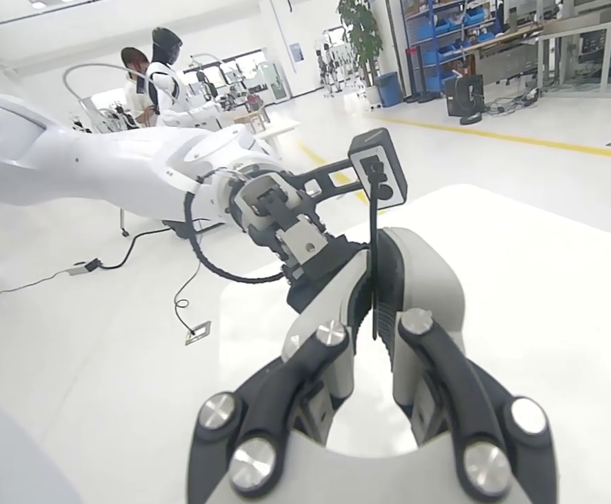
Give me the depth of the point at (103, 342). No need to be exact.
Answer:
It's about 207 centimetres away.
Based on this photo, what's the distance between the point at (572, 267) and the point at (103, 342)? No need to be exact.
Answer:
Straight line: 232 centimetres.
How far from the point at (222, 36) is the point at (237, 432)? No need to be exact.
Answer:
My estimate is 712 centimetres.
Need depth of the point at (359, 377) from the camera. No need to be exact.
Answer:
Depth: 36 centimetres.
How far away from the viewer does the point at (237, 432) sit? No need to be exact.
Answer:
Estimated at 7 centimetres.
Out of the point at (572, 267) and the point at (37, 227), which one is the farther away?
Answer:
My answer is the point at (37, 227).
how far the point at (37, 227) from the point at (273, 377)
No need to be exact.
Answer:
Around 619 centimetres, point to point.
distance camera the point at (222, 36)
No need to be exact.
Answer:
It's about 589 centimetres away.
